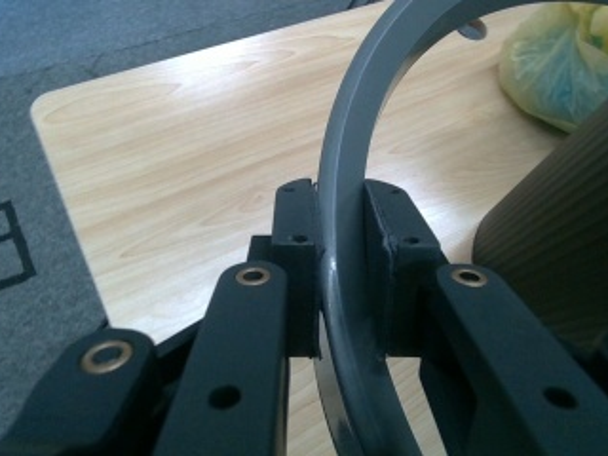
The yellow bag near x=576, y=57 lies at roughly 427 millimeters from the camera.
Of the surface at x=18, y=289 and the surface at x=422, y=299, the one nearer the lens is the surface at x=422, y=299.
The yellow bag near x=576, y=57 lies at a distance from the surface at x=346, y=420 of about 496 millimeters.
The depth of the surface at x=346, y=420 is 83 millimeters.
Relative to the camera, the surface at x=498, y=128 sits at a depth of 493 millimeters.
In the real scene, the surface at x=107, y=122 and the surface at x=422, y=299 are separated by 424 millimeters, point to point.
From the lens, the surface at x=78, y=185 is about 389 millimeters away.
